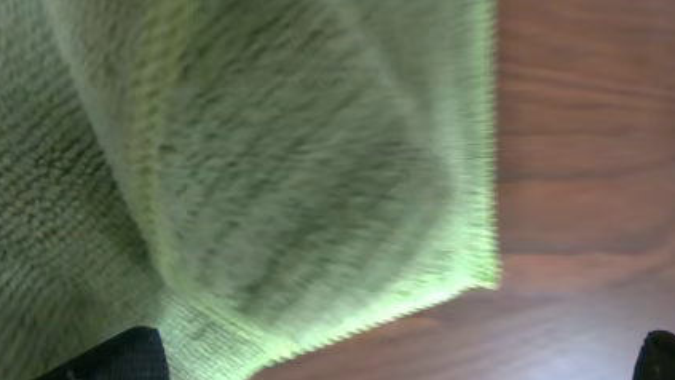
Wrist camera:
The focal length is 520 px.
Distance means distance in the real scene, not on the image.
(1) Any idea how far the spot at pixel [147, 221] is from the spot at pixel [572, 310]?
Solution: Straight line: 6.7 inches.
(2) From where this photo was taken, how far away is the spot at pixel [163, 254]?
Solution: It's about 4.3 inches away.
(3) Distance from camera: which is greater, the spot at pixel [80, 219] or the spot at pixel [624, 203]?
Solution: The spot at pixel [624, 203].
(4) Roughly how far is the spot at pixel [80, 219] from the spot at pixel [624, 203] in the actual scene?
Solution: My estimate is 8.2 inches.
(5) Please compare the spot at pixel [572, 310] and the spot at pixel [147, 221] and say which is nearer to the camera.
Solution: The spot at pixel [147, 221] is the nearer one.
(6) Can you tell how far the spot at pixel [618, 232] is from the camera?
Solution: Roughly 8.5 inches from the viewpoint.
(7) From this vantage point, how far off is the spot at pixel [548, 272]?
Solution: About 7.6 inches.
(8) How much is the distance from the spot at pixel [548, 272] to the spot at pixel [163, 254]?
Solution: ~5.7 inches
